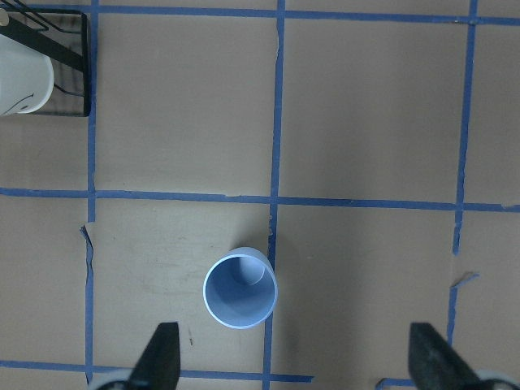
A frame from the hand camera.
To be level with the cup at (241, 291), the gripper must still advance 314 mm.
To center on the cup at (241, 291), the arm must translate left.
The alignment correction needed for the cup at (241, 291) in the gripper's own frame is 41 mm left and 100 mm down.
